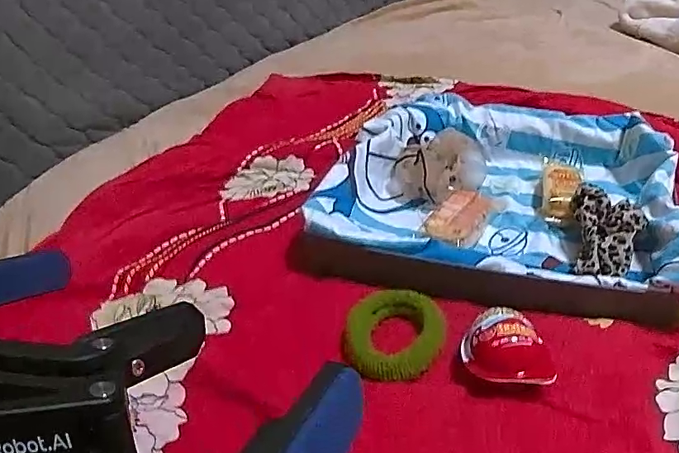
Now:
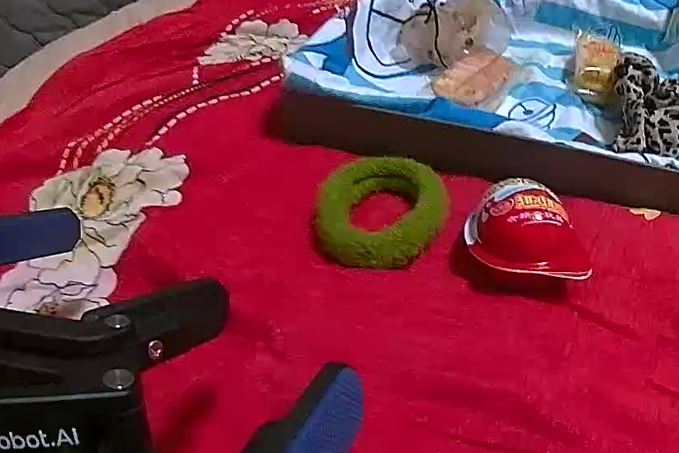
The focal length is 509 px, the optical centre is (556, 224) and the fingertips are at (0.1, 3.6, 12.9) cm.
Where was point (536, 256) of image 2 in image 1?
[516, 368]
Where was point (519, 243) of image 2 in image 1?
[502, 359]
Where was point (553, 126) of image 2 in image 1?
[526, 251]
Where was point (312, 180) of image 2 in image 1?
[338, 311]
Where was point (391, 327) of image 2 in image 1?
[410, 425]
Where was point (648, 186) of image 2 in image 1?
[602, 302]
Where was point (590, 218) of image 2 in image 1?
[556, 331]
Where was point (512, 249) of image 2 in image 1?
[497, 363]
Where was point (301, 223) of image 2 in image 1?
[333, 347]
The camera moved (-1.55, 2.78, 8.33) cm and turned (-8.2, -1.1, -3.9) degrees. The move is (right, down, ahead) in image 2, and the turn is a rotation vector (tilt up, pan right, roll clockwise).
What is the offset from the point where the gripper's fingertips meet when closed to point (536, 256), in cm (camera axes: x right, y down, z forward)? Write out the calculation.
Match in image 1: (516, 368)
Lens distortion: too large to triangulate
Depth ≈ 22.2 cm
Right of the camera = (x - centre x) · depth / focal length = (536 - 556) · 22.2 / 509 = -0.9 cm
Down from the camera = (y - centre y) · depth / focal length = (256 - 224) · 22.2 / 509 = 1.4 cm
Offset = (right, down, depth) - fingertips = (-0.9, 1.4, 22.2) - (0.1, 3.6, 12.9) = (-1.0, -2.2, 9.3) cm
Between the fingers? no
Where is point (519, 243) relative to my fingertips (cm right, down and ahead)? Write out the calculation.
Match in image 1: (502, 359)
Lens distortion: too large to triangulate
Depth ≈ 22.1 cm
Right of the camera = (x - centre x) · depth / focal length = (519 - 556) · 22.1 / 509 = -1.6 cm
Down from the camera = (y - centre y) · depth / focal length = (243 - 224) · 22.1 / 509 = 0.8 cm
Offset = (right, down, depth) - fingertips = (-1.6, 0.8, 22.1) - (0.1, 3.6, 12.9) = (-1.7, -2.8, 9.2) cm
Between the fingers? no
